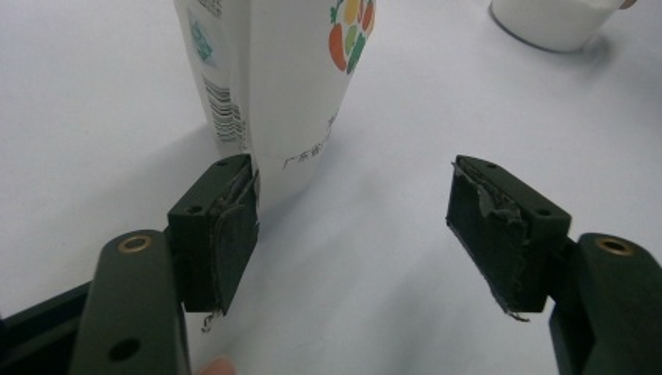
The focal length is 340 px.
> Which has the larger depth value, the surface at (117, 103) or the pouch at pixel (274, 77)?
The surface at (117, 103), by depth.
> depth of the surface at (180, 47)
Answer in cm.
Approximately 17.5 centimetres.
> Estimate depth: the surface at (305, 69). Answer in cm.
Maybe 9.2 centimetres.
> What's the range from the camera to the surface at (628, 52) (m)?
Depth: 0.279 metres.
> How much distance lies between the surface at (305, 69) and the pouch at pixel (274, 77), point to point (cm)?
Around 0.9 centimetres.
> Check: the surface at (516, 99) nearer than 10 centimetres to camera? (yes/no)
no
